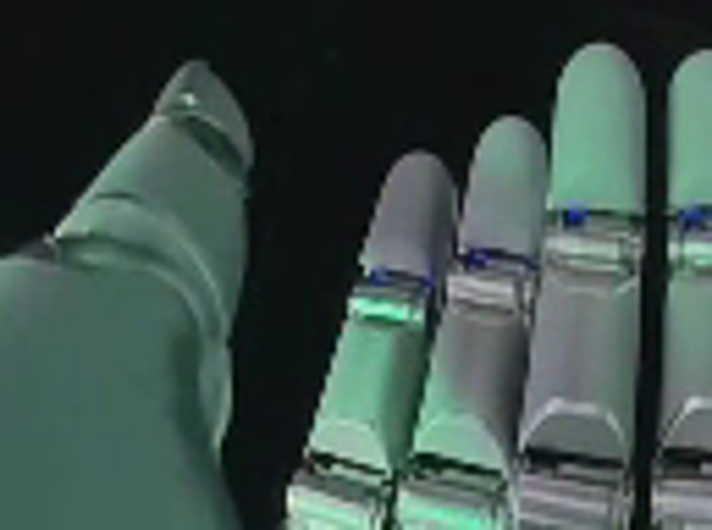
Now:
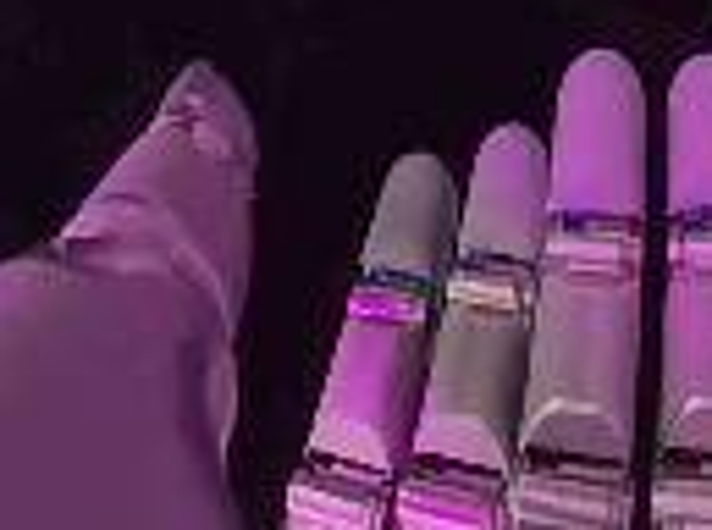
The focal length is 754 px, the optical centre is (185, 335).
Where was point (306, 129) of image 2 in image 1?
[328, 150]
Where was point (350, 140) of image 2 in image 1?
[358, 148]
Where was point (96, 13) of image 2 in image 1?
[115, 38]
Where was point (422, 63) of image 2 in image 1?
[443, 79]
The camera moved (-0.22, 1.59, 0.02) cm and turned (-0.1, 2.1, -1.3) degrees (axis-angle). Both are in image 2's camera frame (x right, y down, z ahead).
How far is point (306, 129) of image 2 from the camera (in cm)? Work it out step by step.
Same point in image 1: (328, 150)
Lens distortion: too large to triangulate
Estimated depth ≈ 61.5 cm
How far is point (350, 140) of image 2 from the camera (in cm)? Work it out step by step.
Same point in image 1: (358, 148)
Lens distortion: too large to triangulate
Estimated depth ≈ 60.5 cm
